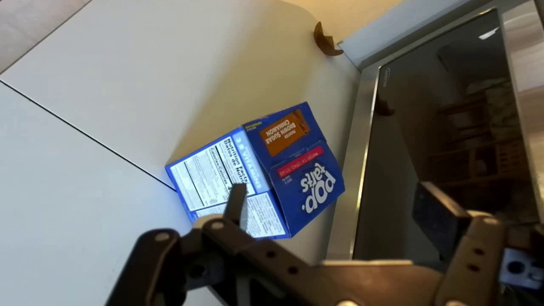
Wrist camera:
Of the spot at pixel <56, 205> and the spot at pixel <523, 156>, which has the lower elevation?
spot at pixel <56, 205>
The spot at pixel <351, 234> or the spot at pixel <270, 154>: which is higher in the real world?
spot at pixel <270, 154>
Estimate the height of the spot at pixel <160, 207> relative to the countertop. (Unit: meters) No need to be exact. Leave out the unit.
0.00
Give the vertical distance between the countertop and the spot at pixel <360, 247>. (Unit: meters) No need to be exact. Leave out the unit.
0.08
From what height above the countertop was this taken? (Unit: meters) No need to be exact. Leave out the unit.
0.31
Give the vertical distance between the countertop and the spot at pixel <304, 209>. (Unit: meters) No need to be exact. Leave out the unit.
0.14
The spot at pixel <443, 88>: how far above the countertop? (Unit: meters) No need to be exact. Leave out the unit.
0.18
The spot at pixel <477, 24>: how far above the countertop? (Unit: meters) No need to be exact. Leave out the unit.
0.23
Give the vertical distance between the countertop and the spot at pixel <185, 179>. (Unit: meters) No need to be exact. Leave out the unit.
0.03
